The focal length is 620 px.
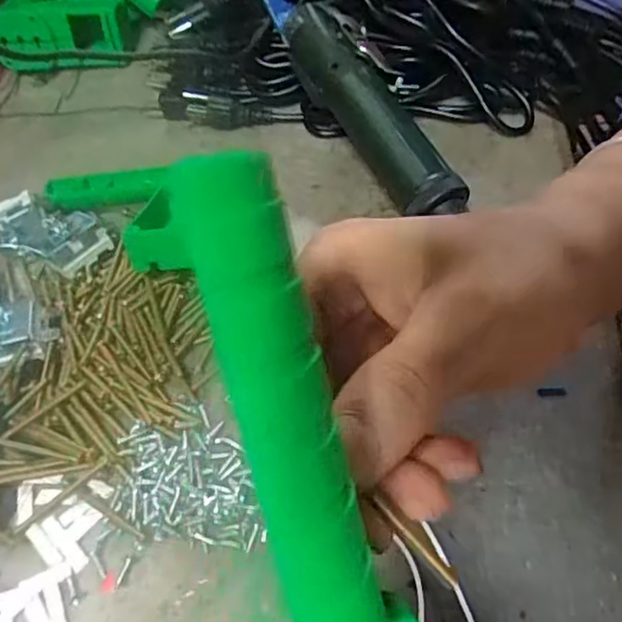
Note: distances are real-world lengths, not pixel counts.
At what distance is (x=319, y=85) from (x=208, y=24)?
0.464 ft

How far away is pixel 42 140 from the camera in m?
0.511

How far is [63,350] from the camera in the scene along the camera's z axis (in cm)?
34.9

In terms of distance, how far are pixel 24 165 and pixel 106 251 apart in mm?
162

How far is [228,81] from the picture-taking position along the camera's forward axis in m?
0.499

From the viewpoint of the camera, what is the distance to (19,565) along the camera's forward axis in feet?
0.958

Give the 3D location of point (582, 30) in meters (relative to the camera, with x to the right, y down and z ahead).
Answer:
(0.218, -0.225, 0.479)

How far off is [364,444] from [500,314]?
0.151ft

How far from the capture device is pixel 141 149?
1.617 feet

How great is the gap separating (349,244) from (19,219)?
31.0cm

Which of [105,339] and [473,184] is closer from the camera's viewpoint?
[105,339]

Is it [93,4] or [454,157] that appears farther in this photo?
[93,4]

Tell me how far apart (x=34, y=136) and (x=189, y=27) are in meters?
0.158

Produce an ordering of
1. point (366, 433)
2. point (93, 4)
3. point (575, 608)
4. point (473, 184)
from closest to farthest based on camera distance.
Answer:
point (366, 433) < point (575, 608) < point (473, 184) < point (93, 4)

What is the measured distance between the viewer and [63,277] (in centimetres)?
38.7

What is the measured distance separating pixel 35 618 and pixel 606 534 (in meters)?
0.254

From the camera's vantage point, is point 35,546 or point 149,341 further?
point 149,341

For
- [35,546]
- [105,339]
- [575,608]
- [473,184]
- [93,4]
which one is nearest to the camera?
[575,608]

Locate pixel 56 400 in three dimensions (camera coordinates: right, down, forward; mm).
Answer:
(-135, 47, 334)

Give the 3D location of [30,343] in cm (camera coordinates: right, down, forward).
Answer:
(-15.2, 1.7, 33.9)

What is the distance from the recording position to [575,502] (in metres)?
0.292

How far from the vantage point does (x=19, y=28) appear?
0.533 m

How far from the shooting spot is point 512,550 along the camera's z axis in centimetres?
28.0
